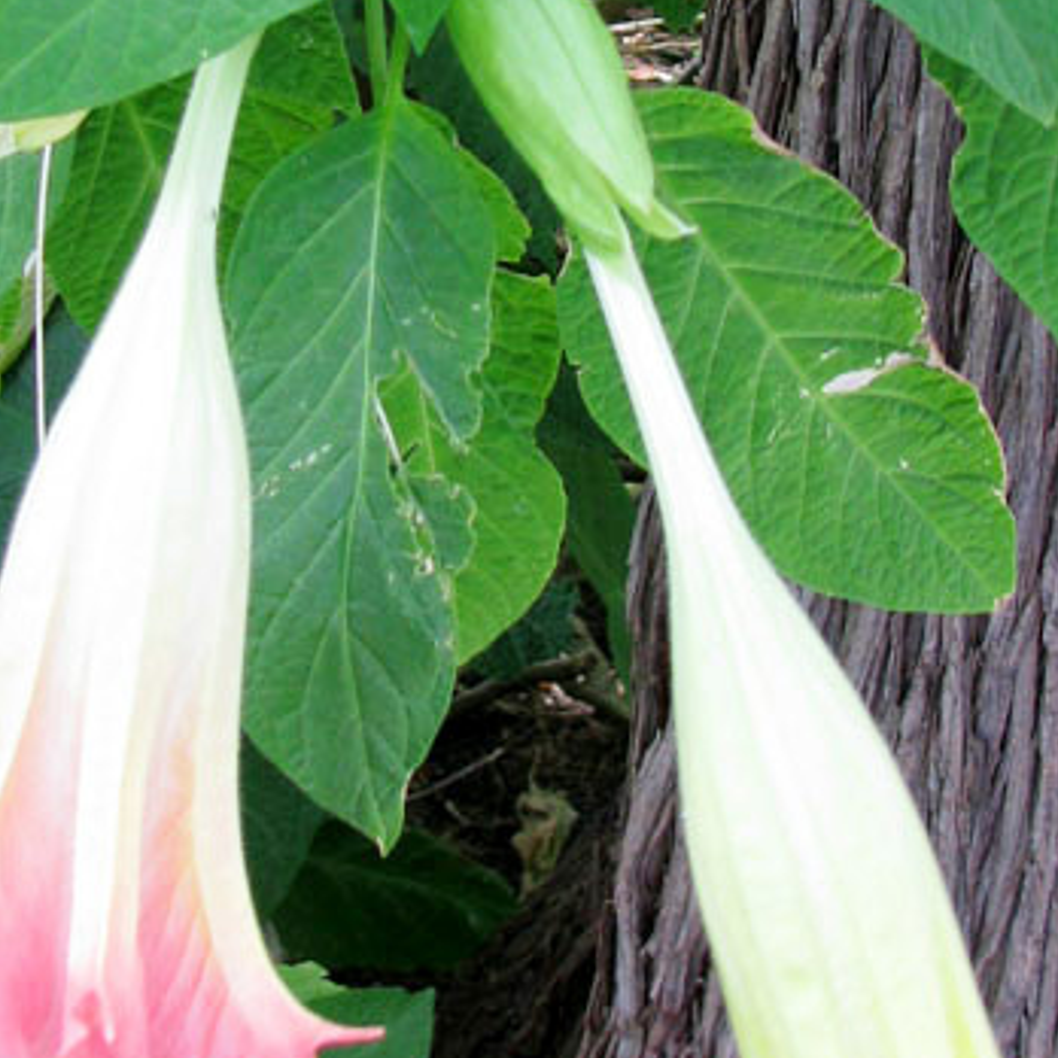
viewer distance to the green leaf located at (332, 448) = 74.1 cm.
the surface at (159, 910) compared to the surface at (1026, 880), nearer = The surface at (159, 910).
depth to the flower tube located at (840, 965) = 60.4 cm.
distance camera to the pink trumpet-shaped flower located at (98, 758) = 60.1 cm.
